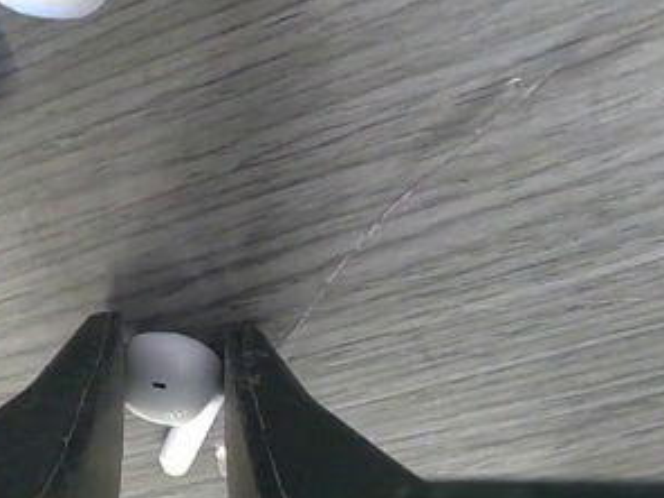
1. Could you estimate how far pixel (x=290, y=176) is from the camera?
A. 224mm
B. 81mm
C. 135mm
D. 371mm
C. 135mm
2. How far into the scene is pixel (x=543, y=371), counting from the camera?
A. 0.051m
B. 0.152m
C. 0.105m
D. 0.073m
B. 0.152m
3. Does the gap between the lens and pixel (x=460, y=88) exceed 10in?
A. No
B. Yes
A. No
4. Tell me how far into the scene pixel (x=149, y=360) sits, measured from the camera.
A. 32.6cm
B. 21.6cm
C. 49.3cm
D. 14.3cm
D. 14.3cm
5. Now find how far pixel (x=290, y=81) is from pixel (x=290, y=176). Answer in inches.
0.6in
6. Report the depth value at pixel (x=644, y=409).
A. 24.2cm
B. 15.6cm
B. 15.6cm
